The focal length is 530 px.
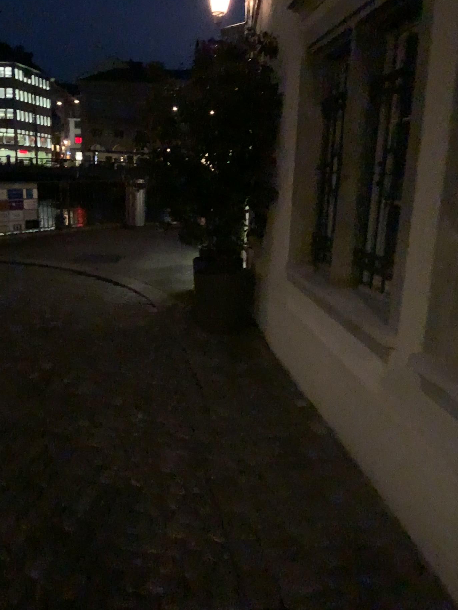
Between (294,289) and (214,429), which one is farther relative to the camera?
(294,289)

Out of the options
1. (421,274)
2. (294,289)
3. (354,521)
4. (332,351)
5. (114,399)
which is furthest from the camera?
(294,289)

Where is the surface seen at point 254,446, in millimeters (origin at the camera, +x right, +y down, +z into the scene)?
(131, 728, 2738)

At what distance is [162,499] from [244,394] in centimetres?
126

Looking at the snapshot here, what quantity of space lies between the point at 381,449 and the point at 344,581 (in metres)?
0.62

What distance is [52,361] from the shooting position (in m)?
3.85

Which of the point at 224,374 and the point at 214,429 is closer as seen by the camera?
the point at 214,429

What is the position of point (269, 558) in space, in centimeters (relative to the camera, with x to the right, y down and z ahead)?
(15, 91, 192)

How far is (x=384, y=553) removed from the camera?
76.2 inches

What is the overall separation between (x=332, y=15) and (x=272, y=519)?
8.77 ft

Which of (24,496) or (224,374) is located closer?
(24,496)

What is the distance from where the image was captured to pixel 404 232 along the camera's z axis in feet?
7.80

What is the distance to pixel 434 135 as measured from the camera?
1848 mm

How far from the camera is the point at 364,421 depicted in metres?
2.47

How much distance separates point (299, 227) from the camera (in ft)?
12.8

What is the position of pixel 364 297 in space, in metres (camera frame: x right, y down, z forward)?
(0.69, -0.04, 2.73)

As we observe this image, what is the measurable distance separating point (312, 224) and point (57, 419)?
2.08 meters

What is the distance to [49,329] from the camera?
4.66m

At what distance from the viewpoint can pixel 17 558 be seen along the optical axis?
1.85 meters

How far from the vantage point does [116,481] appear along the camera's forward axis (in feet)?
7.73

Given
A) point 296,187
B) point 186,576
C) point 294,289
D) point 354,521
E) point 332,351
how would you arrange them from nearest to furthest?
point 186,576, point 354,521, point 332,351, point 294,289, point 296,187

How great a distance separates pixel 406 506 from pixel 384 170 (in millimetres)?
1512

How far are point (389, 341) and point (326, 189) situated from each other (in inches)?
60.5
